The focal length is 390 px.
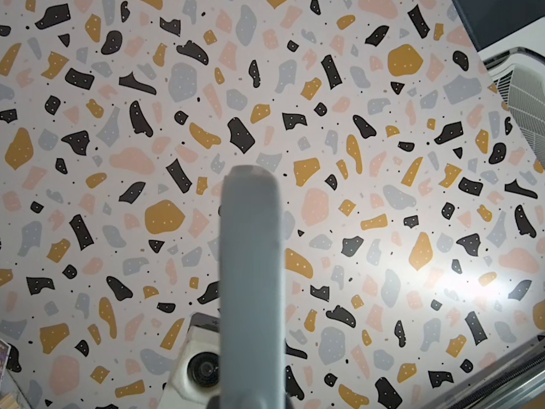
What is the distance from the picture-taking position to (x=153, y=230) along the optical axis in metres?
0.647

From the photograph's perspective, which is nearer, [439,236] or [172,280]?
[172,280]

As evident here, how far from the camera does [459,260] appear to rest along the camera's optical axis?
734mm

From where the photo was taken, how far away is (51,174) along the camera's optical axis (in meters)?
0.612

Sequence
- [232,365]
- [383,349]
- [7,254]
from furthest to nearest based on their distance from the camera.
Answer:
1. [383,349]
2. [7,254]
3. [232,365]

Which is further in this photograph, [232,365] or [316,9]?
[316,9]

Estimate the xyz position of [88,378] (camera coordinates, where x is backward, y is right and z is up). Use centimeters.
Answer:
(-63.5, -31.4, -27.4)

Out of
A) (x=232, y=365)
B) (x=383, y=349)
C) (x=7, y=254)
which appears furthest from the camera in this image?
(x=383, y=349)

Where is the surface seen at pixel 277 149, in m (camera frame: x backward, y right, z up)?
(-0.680, 0.006, 0.090)

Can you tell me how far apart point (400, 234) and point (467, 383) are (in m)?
0.278

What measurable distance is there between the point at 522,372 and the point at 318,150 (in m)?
0.509

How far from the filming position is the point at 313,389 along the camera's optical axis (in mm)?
695

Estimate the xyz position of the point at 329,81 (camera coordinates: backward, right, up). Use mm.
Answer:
(-690, 98, 203)

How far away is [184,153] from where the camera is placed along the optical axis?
0.651 m

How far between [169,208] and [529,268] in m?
0.663

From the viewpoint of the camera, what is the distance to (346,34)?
27.16 inches

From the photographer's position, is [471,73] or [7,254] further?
[471,73]

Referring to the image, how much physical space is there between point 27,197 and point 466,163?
0.772 meters

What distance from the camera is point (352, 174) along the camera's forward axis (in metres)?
0.704

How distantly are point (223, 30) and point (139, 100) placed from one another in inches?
7.13

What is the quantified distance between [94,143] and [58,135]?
0.059 meters

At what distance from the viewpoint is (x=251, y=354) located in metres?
0.064

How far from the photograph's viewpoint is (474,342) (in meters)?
0.733
